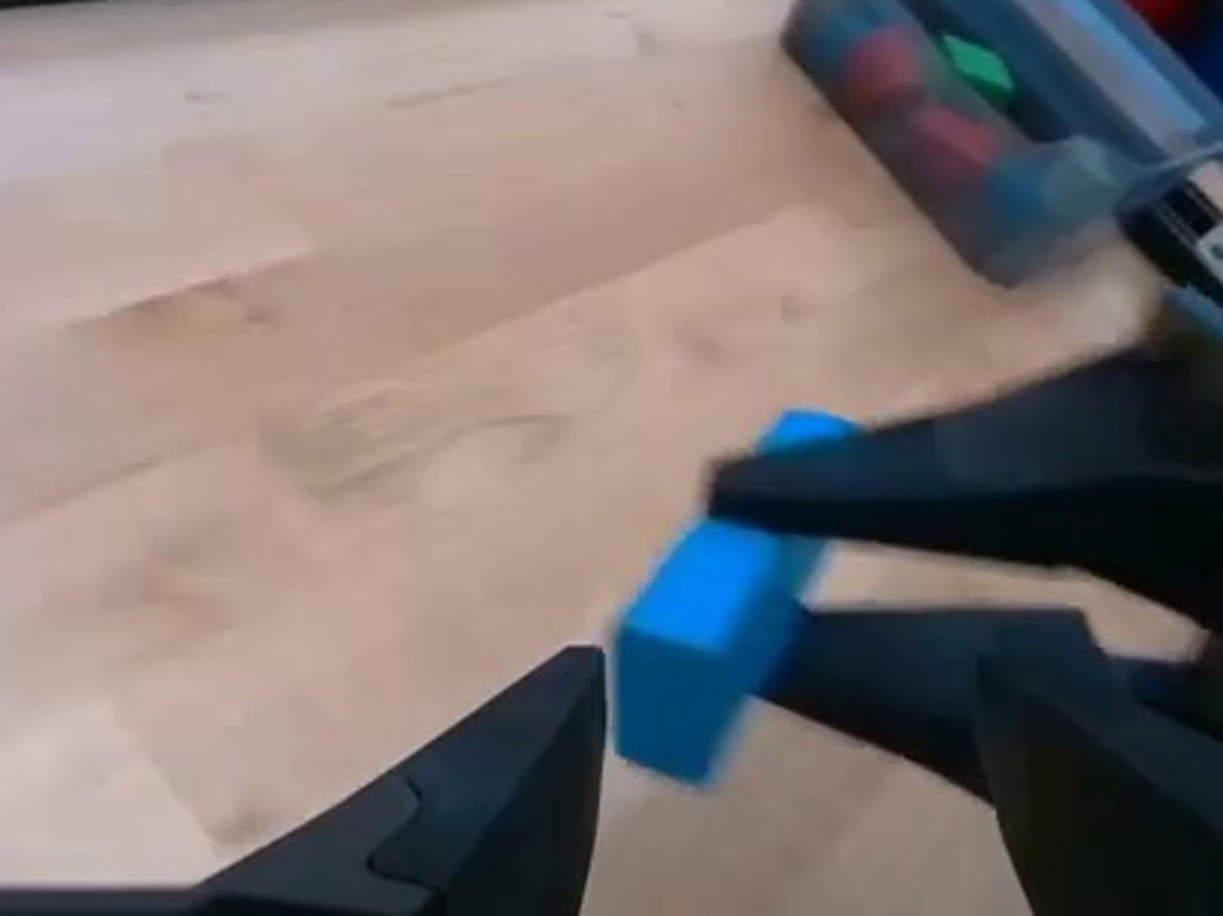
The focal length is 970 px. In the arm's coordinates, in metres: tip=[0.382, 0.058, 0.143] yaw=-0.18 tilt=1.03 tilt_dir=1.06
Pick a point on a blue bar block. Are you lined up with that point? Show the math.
Blue bar block: pixel (702, 640)
Going straight down, the gripper lands at: (712, 750)
Error right in the picture ~ -0.006 m
Error up in the picture ~ 0.009 m
Picture right, in the arm's axes = (cos(yaw), sin(yaw)) = (cos(-0.18), sin(-0.18)) = (0.984, -0.179)
Picture up, in the arm's axes = (-sin(yaw), cos(yaw)) = (0.179, 0.984)
Move = error right * picture right + error up * picture up = -0.006 * (0.984, -0.179) + 0.009 * (0.179, 0.984) = (-0.004, 0.010) m
Target = tip + move = (0.382, 0.058) + (-0.004, 0.010) = (0.378, 0.068) m
Length of the move = sqrt((-0.004)**2 + 0.010**2) = 0.011 m
Lined up (within 0.02 m)? 0.011 < 0.02, so yes
